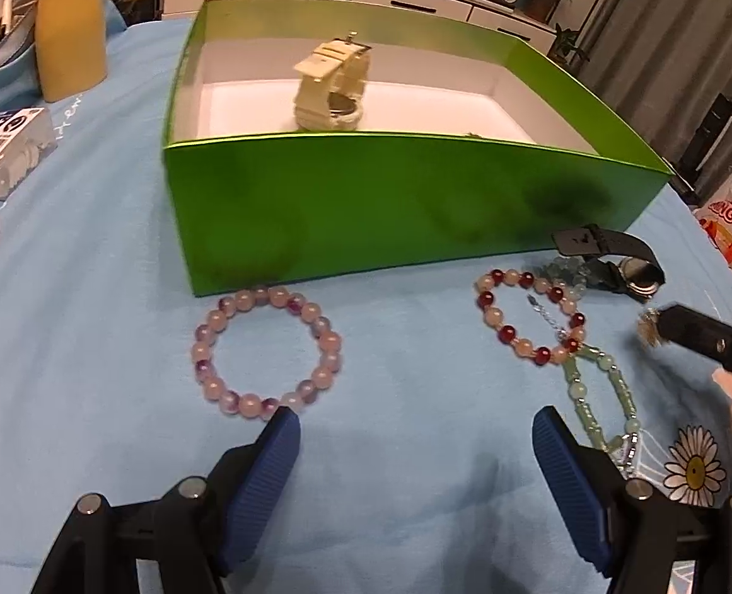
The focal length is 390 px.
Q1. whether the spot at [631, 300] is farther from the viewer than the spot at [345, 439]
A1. yes

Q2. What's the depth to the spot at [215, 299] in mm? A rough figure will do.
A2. 150 mm

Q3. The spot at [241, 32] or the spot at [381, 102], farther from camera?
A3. the spot at [381, 102]

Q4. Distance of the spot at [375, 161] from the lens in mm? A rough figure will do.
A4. 121 mm

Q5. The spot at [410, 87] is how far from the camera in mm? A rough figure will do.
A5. 301 mm

